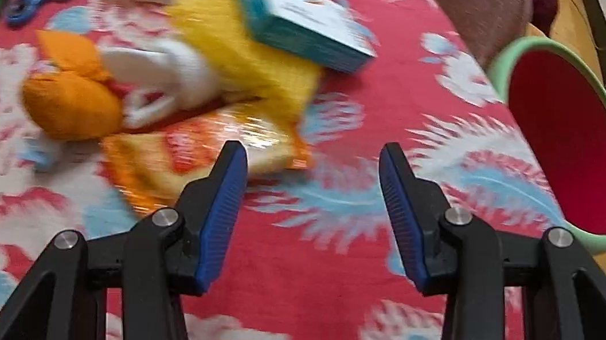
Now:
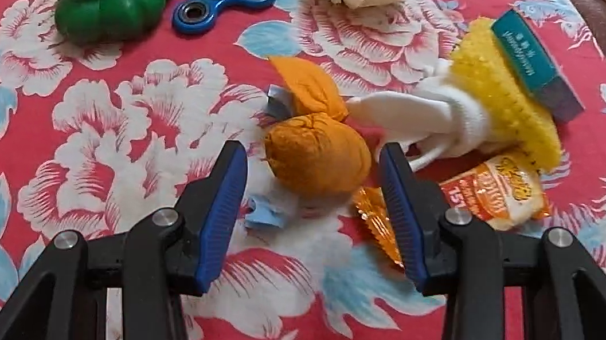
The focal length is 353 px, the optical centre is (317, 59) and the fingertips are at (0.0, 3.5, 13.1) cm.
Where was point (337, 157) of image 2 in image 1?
[69, 104]
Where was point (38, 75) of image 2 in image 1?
out of view
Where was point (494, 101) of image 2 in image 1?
[208, 48]
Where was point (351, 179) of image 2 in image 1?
[91, 125]
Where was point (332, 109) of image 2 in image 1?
[81, 67]
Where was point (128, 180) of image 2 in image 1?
out of view
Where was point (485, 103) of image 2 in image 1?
[200, 51]
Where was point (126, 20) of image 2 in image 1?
out of view
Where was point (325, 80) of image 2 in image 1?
[85, 46]
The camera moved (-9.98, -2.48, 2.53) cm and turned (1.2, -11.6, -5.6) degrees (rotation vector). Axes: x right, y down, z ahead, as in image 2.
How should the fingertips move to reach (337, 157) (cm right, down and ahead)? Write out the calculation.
Same point in image 1: (69, 104)
Lens distortion: too large to triangulate
Depth by eye ≈ 13.5 cm
Right of the camera = (x − centre x) × depth / focal length = (337 − 317) × 13.5 / 353 = 0.8 cm
Down from the camera = (y − centre y) × depth / focal length = (157 − 59) × 13.5 / 353 = 3.7 cm
Offset = (right, down, depth) − fingertips = (0.8, 3.7, 13.5) − (0.0, 3.5, 13.1) = (0.8, 0.2, 0.4) cm
Between the fingers? yes
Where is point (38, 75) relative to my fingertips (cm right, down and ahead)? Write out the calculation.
Same point in image 1: out of view, so can't triangulate
Depth by eye ≈ 17.3 cm
Right of the camera ≈ -17.8 cm
Down from the camera ≈ 1.0 cm
Offset = (right, down, depth) − fingertips = (-17.8, 1.0, 17.3) − (0.0, 3.5, 13.1) = (-17.8, -2.5, 4.2) cm
Between the fingers? no
